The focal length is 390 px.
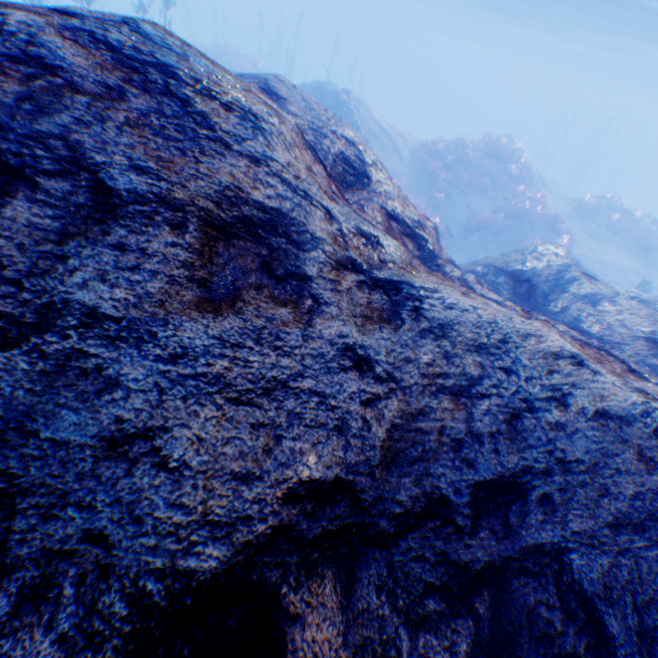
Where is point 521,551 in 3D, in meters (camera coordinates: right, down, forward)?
(1.14, 1.31, 2.26)

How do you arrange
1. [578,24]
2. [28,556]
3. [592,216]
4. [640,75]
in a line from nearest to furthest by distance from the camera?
[28,556]
[592,216]
[578,24]
[640,75]

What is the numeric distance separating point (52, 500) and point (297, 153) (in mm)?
2728

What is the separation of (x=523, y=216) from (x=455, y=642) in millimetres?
21144

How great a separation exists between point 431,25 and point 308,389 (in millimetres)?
66216

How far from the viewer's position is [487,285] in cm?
735

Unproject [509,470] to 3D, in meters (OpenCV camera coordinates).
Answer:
(1.14, 0.89, 2.42)

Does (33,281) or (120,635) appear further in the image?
(33,281)

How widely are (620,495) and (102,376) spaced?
2.98m

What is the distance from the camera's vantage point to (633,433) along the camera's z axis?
2599 millimetres

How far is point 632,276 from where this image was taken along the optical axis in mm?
19179

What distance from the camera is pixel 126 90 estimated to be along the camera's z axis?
94.0 inches

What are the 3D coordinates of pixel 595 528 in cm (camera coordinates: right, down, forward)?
(161, 120, 229)

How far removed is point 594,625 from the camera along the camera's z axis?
210 cm

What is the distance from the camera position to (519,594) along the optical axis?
7.24ft

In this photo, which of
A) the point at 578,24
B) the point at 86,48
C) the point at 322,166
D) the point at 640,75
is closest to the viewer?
the point at 86,48

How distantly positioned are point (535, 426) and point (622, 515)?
688 mm

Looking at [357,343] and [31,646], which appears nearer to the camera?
[31,646]

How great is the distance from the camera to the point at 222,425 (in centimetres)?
186

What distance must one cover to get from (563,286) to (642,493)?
6494 millimetres

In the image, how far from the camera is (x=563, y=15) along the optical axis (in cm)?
2858

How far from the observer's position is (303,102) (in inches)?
202

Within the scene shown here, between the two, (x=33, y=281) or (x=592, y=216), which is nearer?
(x=33, y=281)
